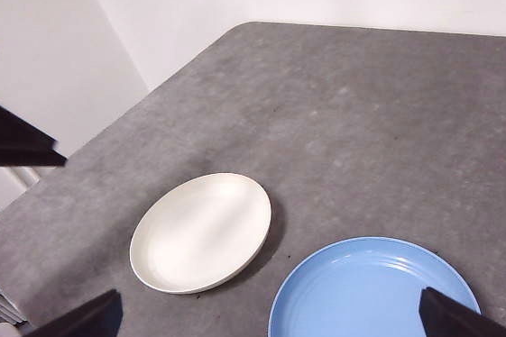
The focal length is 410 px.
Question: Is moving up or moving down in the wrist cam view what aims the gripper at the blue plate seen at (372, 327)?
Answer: Down.

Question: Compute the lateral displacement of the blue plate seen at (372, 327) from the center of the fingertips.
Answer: 101 millimeters right.

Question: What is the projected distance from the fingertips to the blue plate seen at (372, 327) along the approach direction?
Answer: 230 millimeters.

